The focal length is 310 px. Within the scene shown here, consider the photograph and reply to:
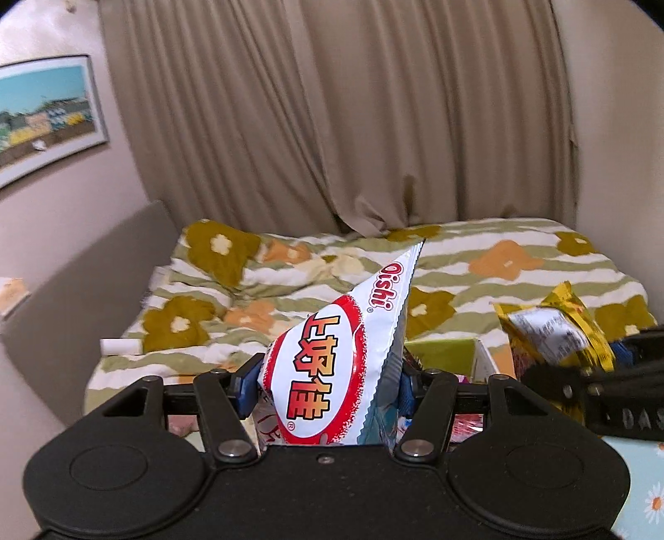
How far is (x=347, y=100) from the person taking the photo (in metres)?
1.087

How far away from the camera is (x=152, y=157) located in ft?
4.224

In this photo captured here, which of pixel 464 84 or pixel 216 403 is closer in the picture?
pixel 216 403

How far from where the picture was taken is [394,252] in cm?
114.8

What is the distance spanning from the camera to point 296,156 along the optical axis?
128.1 cm

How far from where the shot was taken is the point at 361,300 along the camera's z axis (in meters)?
0.116

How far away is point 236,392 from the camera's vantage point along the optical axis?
105 mm

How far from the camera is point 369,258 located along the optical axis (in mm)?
1132

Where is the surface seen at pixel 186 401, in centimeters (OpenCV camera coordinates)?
(-4.8, 3.8, 9.4)

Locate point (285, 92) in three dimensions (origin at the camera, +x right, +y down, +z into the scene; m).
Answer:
(-0.177, -0.817, 1.095)

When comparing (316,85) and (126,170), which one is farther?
(126,170)

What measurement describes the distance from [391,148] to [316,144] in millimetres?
307

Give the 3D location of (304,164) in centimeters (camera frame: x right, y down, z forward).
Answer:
(-10.2, -55.1, 129.6)

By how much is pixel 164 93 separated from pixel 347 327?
5.221ft

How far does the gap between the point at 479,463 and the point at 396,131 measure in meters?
1.292

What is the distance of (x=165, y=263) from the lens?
1321 millimetres

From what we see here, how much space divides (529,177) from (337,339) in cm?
152.1

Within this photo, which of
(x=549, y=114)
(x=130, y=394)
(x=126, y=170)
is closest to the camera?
(x=130, y=394)

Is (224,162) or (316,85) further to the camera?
(224,162)

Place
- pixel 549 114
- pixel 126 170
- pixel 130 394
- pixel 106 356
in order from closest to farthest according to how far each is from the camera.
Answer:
pixel 130 394 < pixel 106 356 < pixel 549 114 < pixel 126 170

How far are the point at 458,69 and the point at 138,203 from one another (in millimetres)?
1637

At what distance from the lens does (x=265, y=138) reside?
123.8 centimetres

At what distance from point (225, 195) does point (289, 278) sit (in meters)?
0.650
